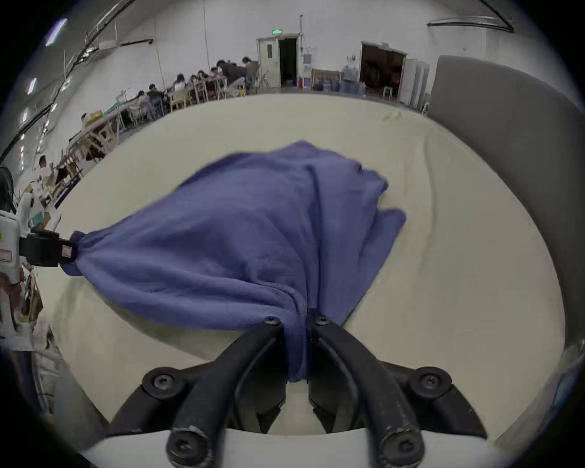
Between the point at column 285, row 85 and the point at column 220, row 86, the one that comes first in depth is the point at column 220, row 86.
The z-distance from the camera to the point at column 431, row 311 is 0.13 m.
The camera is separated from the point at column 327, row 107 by 0.59 m.
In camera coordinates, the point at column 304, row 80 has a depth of 4.50 m.
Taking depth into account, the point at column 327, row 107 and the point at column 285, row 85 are 6.78 m apart.
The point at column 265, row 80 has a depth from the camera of 4.65 m.
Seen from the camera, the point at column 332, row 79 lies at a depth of 4.16 m.
